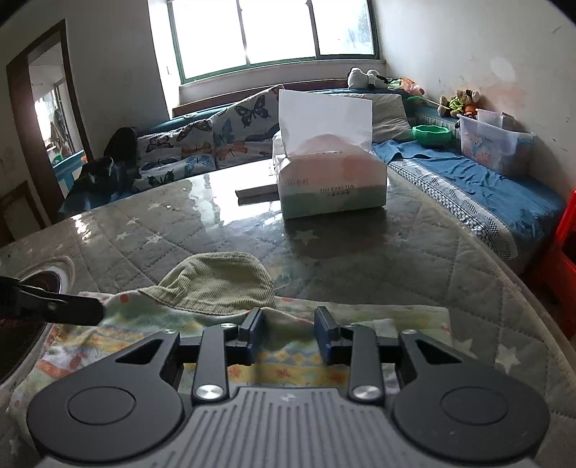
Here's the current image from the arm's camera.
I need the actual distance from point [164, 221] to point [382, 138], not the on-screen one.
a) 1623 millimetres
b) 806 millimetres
a
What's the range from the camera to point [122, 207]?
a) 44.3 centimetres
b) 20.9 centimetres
a
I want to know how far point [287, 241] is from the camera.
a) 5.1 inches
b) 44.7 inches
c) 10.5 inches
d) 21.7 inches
c
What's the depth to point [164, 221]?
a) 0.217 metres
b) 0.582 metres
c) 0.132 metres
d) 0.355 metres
d
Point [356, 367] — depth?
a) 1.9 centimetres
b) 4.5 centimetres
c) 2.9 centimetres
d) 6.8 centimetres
d
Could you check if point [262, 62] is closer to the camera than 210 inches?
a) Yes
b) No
a
